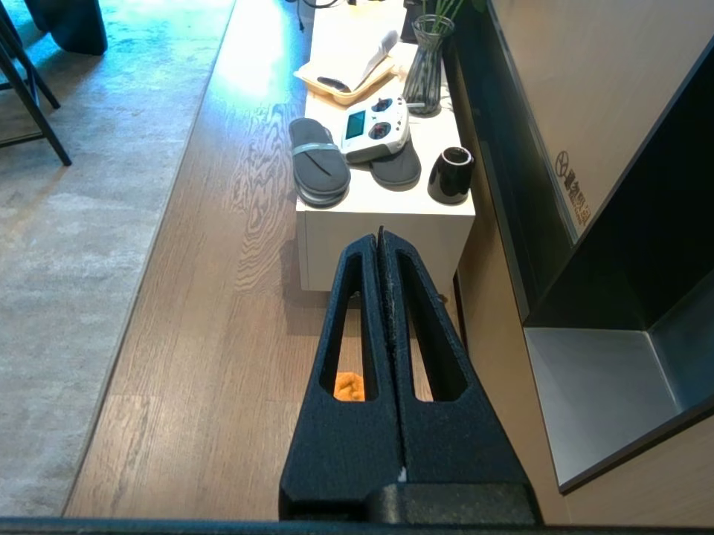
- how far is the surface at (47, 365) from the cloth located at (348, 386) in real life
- About 0.77 meters, straight-line.
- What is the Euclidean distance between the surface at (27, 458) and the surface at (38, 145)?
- It comes to 1.16 meters.
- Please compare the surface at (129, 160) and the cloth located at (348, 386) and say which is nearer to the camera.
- That would be the cloth located at (348, 386).
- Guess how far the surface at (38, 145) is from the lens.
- 1.67 meters or so.
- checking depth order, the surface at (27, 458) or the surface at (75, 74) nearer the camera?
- The closer one is the surface at (27, 458).
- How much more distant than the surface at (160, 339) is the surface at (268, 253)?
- Roughly 0.20 meters farther from the camera.
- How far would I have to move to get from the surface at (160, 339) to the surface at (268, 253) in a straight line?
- About 0.40 meters apart.
